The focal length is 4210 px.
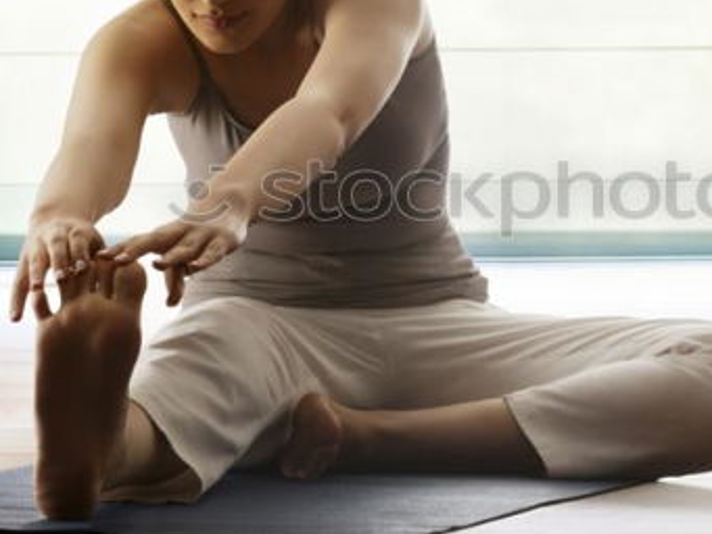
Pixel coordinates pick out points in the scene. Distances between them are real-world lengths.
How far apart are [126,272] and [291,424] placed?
900 millimetres

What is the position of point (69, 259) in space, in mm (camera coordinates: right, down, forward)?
(-270, -7, 3987)

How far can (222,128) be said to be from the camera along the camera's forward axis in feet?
16.4

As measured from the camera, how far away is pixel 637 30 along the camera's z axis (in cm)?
889

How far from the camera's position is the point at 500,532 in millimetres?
4288

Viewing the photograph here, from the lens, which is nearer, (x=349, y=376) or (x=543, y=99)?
(x=349, y=376)

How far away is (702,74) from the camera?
8922 mm

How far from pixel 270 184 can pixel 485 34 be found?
15.0 ft

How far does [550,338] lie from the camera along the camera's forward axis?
5.02 m

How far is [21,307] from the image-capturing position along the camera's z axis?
4.12m

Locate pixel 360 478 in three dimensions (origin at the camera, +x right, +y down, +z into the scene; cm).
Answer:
(0, 24, 474)

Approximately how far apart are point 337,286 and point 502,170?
393cm

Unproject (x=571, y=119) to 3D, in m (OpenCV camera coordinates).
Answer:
(0.46, -0.31, 8.94)

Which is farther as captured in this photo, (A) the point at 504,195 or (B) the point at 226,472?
(A) the point at 504,195

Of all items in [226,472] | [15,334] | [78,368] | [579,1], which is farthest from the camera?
[579,1]

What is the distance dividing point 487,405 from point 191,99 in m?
0.52

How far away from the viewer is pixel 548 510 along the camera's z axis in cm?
449

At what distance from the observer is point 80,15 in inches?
352

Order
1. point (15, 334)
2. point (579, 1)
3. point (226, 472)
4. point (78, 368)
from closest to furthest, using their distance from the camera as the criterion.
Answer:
1. point (78, 368)
2. point (226, 472)
3. point (15, 334)
4. point (579, 1)

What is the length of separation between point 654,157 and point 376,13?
168 inches

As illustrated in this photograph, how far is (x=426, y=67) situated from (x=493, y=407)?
0.53 meters

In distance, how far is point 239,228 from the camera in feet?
13.3

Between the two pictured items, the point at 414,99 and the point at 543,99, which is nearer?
the point at 414,99
